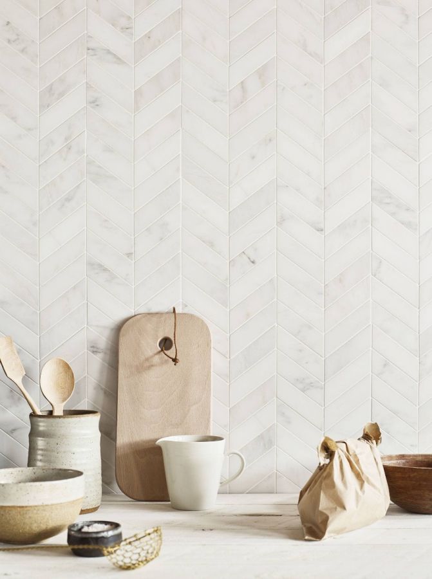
[request] Compute the real length of the brown paper bag located at (344, 487). Use metres.
[reply] 0.18
[request] Work out how long the dark ceramic dish located at (93, 537) is. Use metres.
[reply] 0.07
[request] Report the depth value at the wooden spoon located at (57, 383). Use metres.
[reply] 1.55
[request] Is the brown paper bag located at (344, 487)'s width under 0.24 m?
[reply] Yes.
[request] need width of the wooden spoon located at (57, 383)
Use metres.
[reply] 0.05
